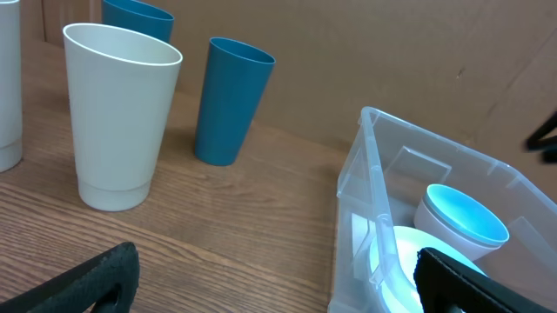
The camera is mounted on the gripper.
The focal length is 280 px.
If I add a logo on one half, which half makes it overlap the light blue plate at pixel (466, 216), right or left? right
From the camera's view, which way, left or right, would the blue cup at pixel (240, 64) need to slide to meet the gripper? right
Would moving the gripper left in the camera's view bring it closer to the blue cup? yes
